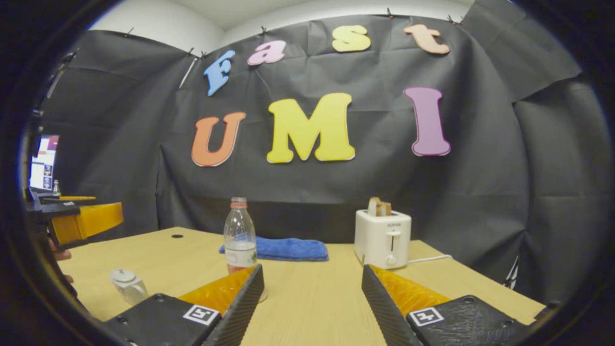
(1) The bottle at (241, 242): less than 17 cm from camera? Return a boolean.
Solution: False
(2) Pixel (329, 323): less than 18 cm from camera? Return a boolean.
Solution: False
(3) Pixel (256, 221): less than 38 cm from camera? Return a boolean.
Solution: False
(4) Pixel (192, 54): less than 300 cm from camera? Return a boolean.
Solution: True
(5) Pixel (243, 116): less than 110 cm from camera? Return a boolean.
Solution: True
